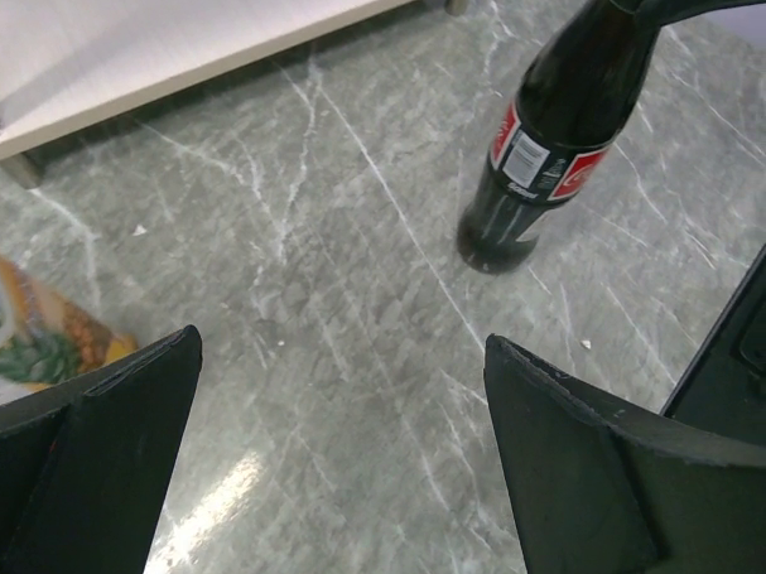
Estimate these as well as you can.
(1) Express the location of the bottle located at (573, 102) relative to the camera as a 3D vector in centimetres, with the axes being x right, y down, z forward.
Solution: [10.7, -9.2, 24.6]
